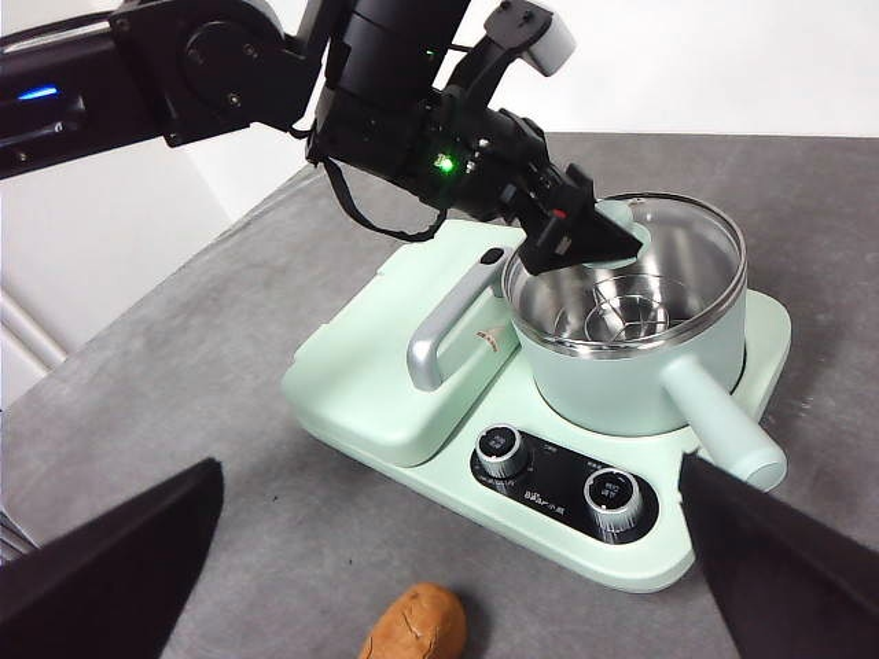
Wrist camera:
To center on the orange-brown potato, the arm must translate left.
Comparing the flat green griddle with the small steamer, the fingertips are nearer to the small steamer.
To be level with the orange-brown potato, the gripper must still advance 18.9 cm.
